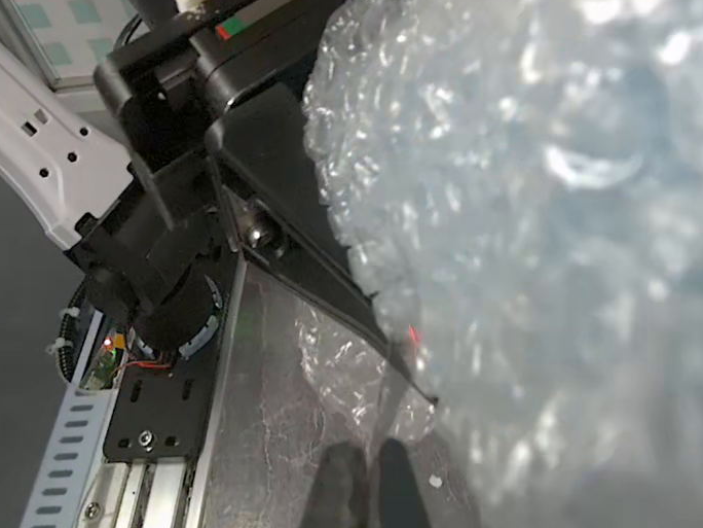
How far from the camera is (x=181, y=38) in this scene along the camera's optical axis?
0.155m

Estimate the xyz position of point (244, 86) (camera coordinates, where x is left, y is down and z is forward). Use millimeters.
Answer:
(24, -37, 149)

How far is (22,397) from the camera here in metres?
0.571

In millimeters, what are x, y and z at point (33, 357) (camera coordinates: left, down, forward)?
(256, 64, 590)

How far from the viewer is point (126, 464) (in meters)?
0.523

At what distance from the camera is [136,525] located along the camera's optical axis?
0.503 metres

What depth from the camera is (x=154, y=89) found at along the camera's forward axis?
0.159 meters

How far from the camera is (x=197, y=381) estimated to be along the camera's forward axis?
21.27 inches

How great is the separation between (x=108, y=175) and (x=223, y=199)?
11.92 inches

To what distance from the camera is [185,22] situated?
15.5cm

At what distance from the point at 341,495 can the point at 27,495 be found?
0.505m

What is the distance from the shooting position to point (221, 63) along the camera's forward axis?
15.1 centimetres

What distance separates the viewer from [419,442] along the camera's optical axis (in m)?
0.461

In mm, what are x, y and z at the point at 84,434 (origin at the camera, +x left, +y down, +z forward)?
(193, 109, 541)
